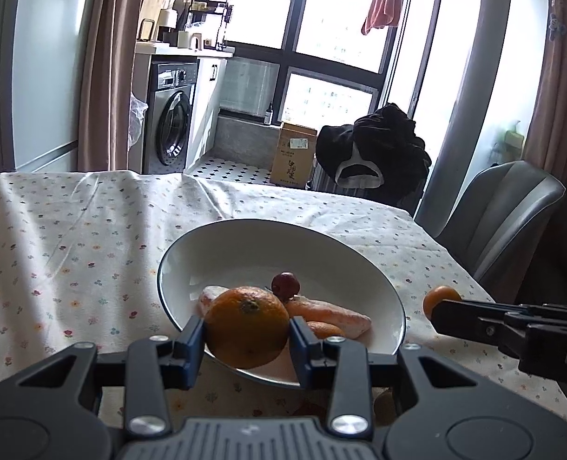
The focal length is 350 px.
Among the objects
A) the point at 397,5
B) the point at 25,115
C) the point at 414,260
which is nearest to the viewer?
the point at 414,260

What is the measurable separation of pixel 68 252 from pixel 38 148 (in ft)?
2.538

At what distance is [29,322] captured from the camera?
196 mm

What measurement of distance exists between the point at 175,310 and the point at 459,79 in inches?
56.21

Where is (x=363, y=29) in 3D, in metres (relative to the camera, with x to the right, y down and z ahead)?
(0.563, -1.341, 1.991)

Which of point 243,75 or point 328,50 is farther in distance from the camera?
point 243,75

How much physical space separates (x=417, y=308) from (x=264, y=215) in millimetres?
228

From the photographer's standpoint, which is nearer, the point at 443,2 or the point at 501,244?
the point at 501,244

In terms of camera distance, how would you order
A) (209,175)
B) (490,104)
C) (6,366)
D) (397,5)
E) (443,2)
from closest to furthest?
(6,366), (490,104), (443,2), (397,5), (209,175)

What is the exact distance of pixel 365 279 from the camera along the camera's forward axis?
32.5 centimetres

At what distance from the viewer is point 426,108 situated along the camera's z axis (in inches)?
66.56

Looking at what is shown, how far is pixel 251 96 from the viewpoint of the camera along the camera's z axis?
2.770 meters

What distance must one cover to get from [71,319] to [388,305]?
26.4 centimetres

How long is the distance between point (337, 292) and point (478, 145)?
1182mm

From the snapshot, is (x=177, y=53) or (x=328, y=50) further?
(x=328, y=50)

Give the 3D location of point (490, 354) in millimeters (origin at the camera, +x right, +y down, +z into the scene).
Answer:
(227, 130, 306)

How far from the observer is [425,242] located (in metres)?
0.509

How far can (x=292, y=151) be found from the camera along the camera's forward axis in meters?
2.445

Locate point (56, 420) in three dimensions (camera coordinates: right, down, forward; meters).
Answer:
(-0.043, 0.037, 0.049)

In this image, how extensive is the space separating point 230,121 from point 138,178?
243.1 cm

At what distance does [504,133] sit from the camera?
1.156 m

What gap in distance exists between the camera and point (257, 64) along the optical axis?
2.628 meters

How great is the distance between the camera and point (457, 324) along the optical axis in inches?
6.04
